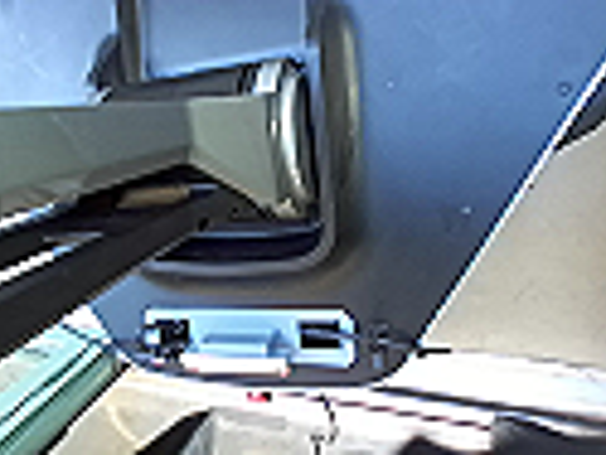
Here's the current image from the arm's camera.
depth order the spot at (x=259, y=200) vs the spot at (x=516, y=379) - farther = the spot at (x=516, y=379)
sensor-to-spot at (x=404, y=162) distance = 35 cm
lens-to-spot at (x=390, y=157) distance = 35 cm
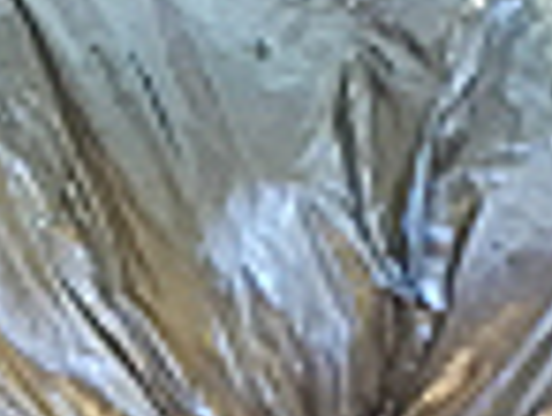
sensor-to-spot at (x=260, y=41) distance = 15 cm
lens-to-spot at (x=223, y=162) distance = 13 cm
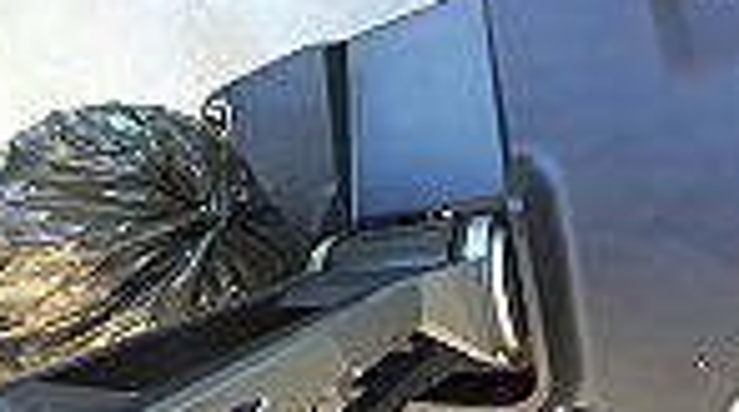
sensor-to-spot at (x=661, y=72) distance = 35 cm
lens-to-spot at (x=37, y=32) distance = 120 cm
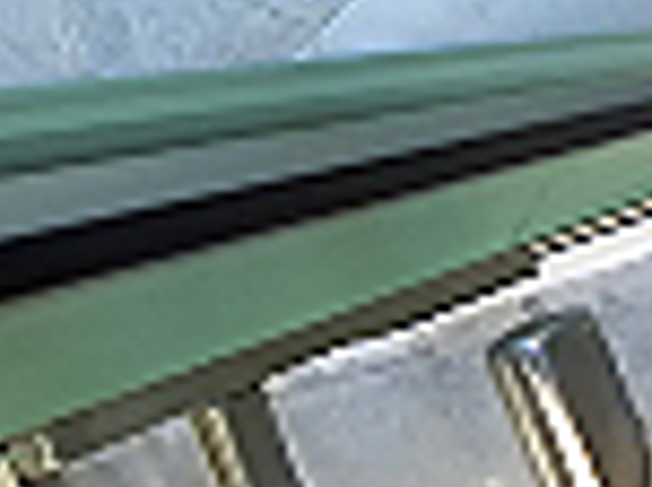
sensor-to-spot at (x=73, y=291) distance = 15 cm
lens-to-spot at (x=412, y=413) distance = 172 cm
